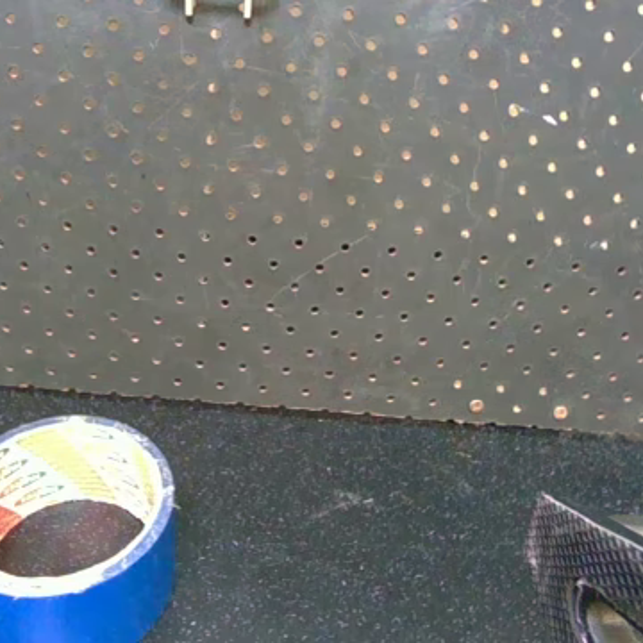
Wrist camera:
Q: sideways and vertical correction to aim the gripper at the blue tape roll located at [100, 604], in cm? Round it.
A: 6 centimeters to the left, 11 centimeters down
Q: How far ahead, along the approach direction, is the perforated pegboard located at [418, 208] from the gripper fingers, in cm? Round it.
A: 23 centimeters
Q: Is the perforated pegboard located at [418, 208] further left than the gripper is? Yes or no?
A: no
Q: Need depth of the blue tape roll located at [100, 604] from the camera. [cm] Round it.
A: 21 centimeters
